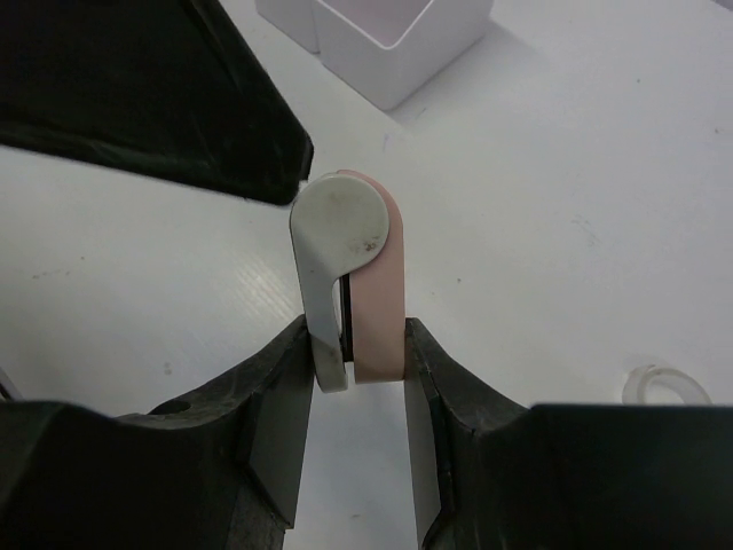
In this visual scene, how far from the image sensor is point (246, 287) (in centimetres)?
34.0

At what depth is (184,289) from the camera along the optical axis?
0.340m

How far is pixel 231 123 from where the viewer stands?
0.069 m

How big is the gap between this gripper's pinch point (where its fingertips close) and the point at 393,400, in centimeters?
17.8

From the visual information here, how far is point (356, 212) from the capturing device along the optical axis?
11.7 centimetres

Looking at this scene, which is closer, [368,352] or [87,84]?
[87,84]

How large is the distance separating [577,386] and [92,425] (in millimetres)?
330

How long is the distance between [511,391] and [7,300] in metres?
0.379

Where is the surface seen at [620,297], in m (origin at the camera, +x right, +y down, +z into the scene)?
(0.186, 0.019, 0.340)

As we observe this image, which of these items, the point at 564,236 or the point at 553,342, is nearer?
the point at 553,342

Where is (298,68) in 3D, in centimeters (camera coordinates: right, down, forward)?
(-7.3, -19.0, 41.8)

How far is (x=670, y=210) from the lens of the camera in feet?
1.205

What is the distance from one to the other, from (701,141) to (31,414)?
1.616 ft

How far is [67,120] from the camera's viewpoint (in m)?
0.064

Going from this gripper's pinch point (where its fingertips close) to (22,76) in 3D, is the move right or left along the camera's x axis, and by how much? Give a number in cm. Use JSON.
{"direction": "left", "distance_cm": 4.3}

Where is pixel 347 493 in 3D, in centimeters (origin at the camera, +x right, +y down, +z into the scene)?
(-1.9, 14.4, 29.0)

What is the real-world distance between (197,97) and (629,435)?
0.069 m

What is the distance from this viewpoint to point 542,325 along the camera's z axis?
33.1 centimetres

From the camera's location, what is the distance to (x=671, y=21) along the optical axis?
445mm

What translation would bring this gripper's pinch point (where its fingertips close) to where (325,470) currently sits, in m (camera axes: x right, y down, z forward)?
(-0.028, 0.112, 0.146)

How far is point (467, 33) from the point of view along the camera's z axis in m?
0.403

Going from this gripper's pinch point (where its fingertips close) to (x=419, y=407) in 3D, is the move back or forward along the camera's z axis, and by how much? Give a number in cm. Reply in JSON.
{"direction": "back", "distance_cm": 4.8}

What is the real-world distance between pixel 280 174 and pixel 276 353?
4.9 cm

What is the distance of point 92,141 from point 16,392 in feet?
1.116

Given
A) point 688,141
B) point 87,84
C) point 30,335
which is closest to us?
point 87,84

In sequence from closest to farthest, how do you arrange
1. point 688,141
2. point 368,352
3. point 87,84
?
point 87,84 → point 368,352 → point 688,141

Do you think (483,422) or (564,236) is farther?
(564,236)
